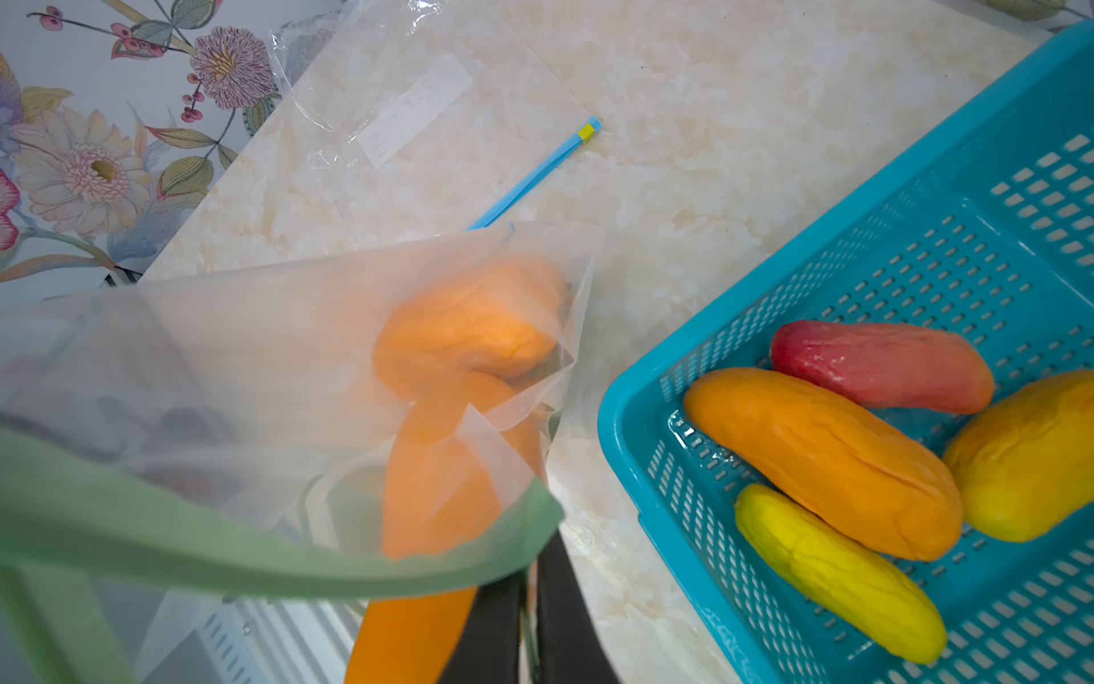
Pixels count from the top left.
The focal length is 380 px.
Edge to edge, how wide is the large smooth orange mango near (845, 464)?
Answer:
0.065 metres
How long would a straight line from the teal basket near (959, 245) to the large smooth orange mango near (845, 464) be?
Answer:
0.195 metres
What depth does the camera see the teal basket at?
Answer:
0.278 metres
